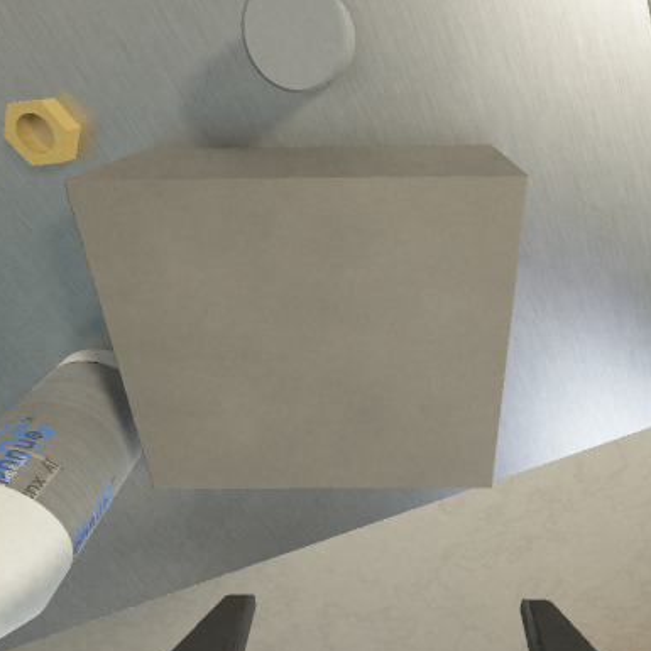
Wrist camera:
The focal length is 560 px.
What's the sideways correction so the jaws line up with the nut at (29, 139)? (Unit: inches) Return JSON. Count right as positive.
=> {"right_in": -6.7}
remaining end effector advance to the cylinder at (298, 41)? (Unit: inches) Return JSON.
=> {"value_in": 5.2}
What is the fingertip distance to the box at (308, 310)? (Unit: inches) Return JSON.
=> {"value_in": 4.8}
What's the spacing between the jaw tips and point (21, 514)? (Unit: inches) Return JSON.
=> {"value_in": 6.5}
